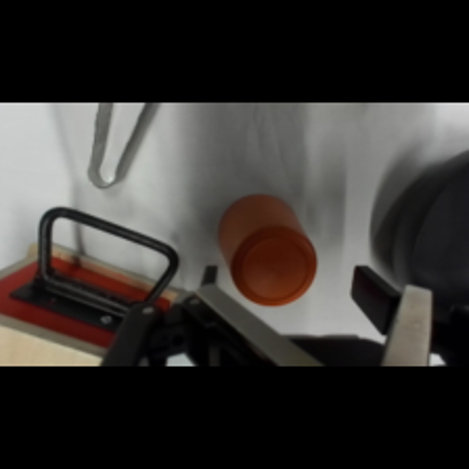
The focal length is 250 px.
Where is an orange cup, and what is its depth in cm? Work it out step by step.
Position in the image: (271, 260)
Edges: (230, 271), (303, 229)
Size in pixels = √((303 − 230)² + (271 − 229)²) = 84 px
Physical size ≈ 5.6 cm
Depth = focal length × physical size / size in pixels = 250 × 5.6 / 84 = 16.7 cm
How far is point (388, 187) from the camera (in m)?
0.238
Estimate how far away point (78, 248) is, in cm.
24.0
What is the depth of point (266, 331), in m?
0.084
